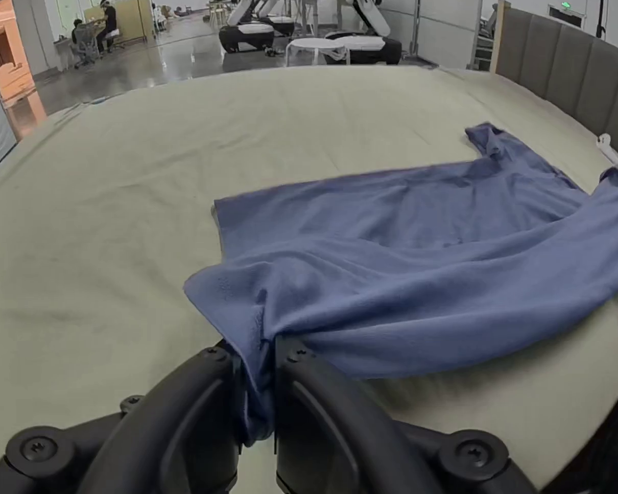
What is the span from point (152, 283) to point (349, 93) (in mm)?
686

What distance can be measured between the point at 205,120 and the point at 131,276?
43.2 cm

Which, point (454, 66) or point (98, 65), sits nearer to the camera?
point (454, 66)

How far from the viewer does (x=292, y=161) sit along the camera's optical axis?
17.92 inches

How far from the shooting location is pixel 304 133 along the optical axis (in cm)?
52.7

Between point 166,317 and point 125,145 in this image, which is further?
point 125,145

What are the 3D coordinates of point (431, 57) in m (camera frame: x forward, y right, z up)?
(2.729, 1.527, 2.113)

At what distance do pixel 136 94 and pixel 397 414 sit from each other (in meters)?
1.080

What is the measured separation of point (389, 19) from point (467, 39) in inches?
60.21

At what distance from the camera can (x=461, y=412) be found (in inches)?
8.49

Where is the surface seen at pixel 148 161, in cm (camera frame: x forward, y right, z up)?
(45.5, -28.9, 15.4)

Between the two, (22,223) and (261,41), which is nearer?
(22,223)

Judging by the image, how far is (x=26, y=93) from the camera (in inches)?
126.13

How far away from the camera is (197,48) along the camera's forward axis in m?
3.700

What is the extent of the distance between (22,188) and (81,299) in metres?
0.418

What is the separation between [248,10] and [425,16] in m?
2.250

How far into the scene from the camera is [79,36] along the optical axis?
3.414m

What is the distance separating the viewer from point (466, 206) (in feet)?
1.226

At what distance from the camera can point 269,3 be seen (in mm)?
3625

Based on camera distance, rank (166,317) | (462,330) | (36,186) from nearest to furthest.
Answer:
(462,330)
(166,317)
(36,186)

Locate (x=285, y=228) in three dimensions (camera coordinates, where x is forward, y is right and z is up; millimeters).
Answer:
(344, -27, 22)

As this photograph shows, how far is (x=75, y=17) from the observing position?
150.23 inches

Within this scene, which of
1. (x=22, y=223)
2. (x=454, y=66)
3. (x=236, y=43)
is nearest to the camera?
(x=22, y=223)
